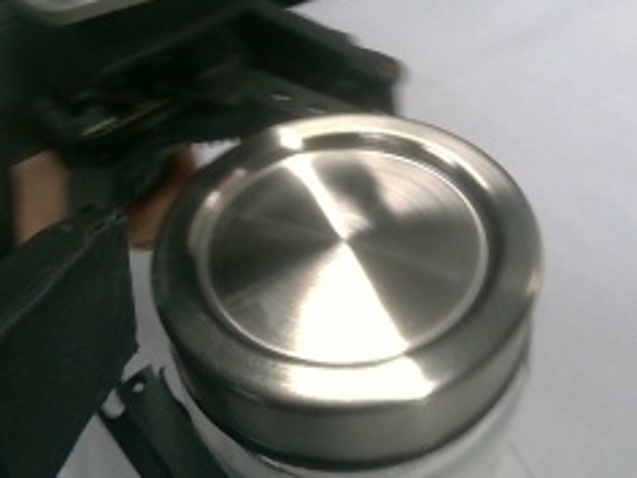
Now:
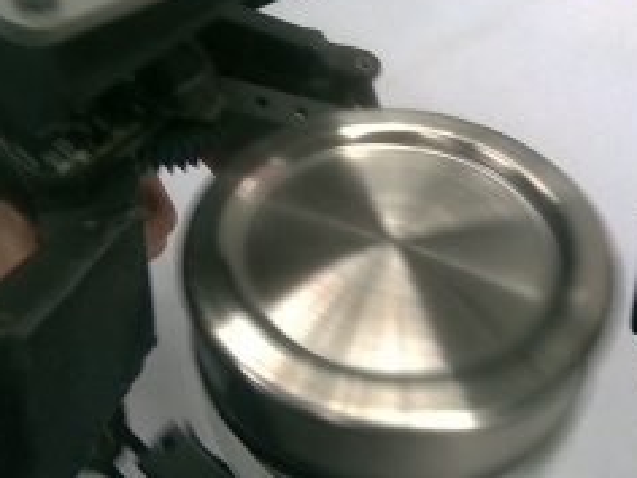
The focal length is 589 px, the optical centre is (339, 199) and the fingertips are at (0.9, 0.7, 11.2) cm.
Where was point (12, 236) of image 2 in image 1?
[55, 183]
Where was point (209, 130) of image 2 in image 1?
[232, 114]
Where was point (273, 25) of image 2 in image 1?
[300, 24]
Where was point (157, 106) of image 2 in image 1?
[183, 87]
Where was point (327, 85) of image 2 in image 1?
[351, 85]
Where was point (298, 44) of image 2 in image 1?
[323, 45]
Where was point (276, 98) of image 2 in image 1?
[298, 93]
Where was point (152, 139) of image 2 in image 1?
[177, 115]
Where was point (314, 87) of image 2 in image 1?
[338, 86]
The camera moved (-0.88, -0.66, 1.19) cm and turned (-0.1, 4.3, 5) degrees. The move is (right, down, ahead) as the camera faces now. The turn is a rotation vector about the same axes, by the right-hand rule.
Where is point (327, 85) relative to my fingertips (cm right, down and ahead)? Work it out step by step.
Same point in image 1: (351, 85)
Lens distortion: small
Without the rotation = (351, 85) rotated by (0.1, -4.3, -5) degrees = (297, 85)
Parallax in x = 297 − 327 = -30 px
Pixels from centre = 297 − 339 = -42 px
Depth = (focal length × move right − pixels from centre × move ahead) / parallax = (589 × (-0.88) − (-42) × 1.19) / (-30) = (-518.32 − (-49.98)) / (-30) = -468.34 / (-30) = 15.6 cm
Right of the camera = (x − centre x) × depth / focal length = (327 − 339) × 15.6 / 589 = -0.3 cm
Down from the camera = (y − centre y) × depth / focal length = (85 − 199) × 15.6 / 589 = -3.0 cm
Offset = (right, down, depth) − fingertips = (-0.3, -3.0, 15.6) − (0.9, 0.7, 11.2) = (-1.2, -3.7, 4.4) cm
If I closed now, would that point be between the fingertips? no
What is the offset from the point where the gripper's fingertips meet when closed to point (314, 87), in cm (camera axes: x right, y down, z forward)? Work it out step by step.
Same point in image 1: (338, 86)
Lens distortion: small
Without the rotation = (338, 86) rotated by (0.1, -4.3, -5) degrees = (284, 87)
Parallax in x = 284 − 314 = -30 px
Pixels from centre = 284 − 339 = -55 px
Depth = (focal length × move right − pixels from centre × move ahead) / parallax = (589 × (-0.88) − (-55) × 1.19) / (-30) = (-518.32 − (-65.45)) / (-30) = -452.87 / (-30) = 15.1 cm
Right of the camera = (x − centre x) × depth / focal length = (314 − 339) × 15.1 / 589 = -0.6 cm
Down from the camera = (y − centre y) × depth / focal length = (87 − 199) × 15.1 / 589 = -2.9 cm
Offset = (right, down, depth) − fingertips = (-0.6, -2.9, 15.1) − (0.9, 0.7, 11.2) = (-1.5, -3.6, 3.9) cm
If I closed now, would that point be between the fingertips? no
